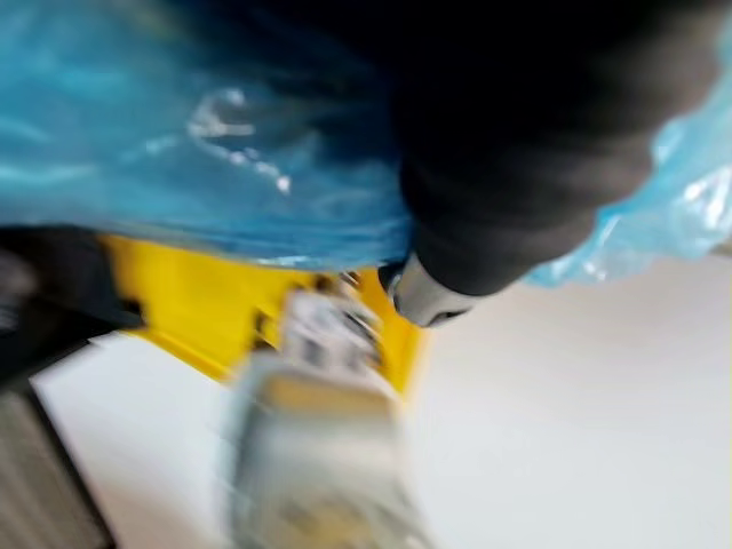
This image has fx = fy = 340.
Guess how far the spot at [156, 92] is from the lens. Use a full sentence. Answer: The spot at [156, 92] has a depth from the camera of 6.9 cm.
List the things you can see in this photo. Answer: Blue plastic, black ribbed part, yellow object, blurry clear item, white surface
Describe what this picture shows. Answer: A blurry close-up shows shiny blue plastic and a black ribbed part with a metallic tip above a yellow object and a blurry pale item, with a white surface around them.
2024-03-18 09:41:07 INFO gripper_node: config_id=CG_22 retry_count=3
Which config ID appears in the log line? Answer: The config ID in the log line is CG_22.
How much distance separates the camera from the point located at [172, 137]? Use a full sentence. Answer: Relative to the camera, the point located at [172, 137] sits at a depth of 7.6 cm.
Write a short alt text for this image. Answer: Blurry wrist-camera view of blue plastic and a yellow object
Compute the norm of the vector from the point located at [172, 137] to the spot at [257, 57]. Use a full sentence. Answer: Going straight from the point located at [172, 137] to the spot at [257, 57] covers 2.7 cm.
